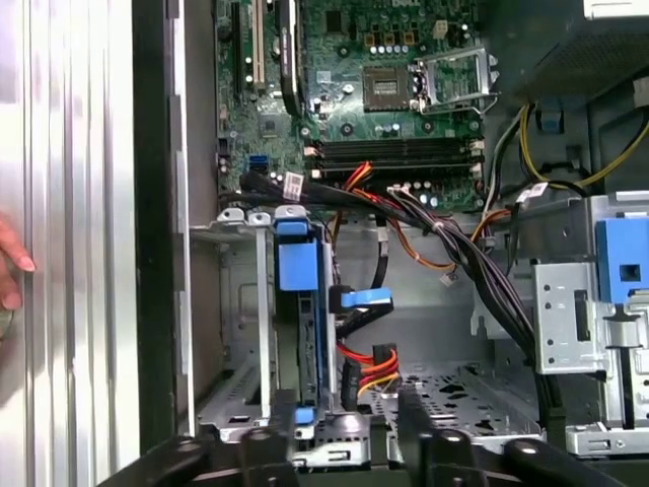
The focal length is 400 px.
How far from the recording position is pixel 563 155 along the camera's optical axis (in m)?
0.38

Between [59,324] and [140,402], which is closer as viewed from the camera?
[140,402]

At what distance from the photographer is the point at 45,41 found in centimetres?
39.5

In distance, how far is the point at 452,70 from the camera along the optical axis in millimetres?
364

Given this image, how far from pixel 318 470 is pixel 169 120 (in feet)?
0.67

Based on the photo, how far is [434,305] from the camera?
381mm

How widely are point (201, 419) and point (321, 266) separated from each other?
115mm

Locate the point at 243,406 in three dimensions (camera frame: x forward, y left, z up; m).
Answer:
(0.257, 0.050, -0.101)

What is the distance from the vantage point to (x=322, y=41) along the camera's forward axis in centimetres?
37.5

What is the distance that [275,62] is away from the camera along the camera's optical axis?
1.220 ft

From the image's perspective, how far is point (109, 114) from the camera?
391 mm

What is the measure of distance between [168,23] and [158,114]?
0.05 meters

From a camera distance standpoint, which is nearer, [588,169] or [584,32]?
[584,32]

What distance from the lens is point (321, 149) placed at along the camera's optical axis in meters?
0.36

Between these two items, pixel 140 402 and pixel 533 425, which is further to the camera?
pixel 533 425

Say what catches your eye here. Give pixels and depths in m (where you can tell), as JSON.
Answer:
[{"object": "blue-plugged wire", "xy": [365, 296]}, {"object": "disk", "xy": [299, 289], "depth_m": 0.227}]

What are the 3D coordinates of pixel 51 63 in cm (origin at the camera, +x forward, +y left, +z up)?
(39.4, 26.9, 18.2)

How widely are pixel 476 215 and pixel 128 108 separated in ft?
1.15
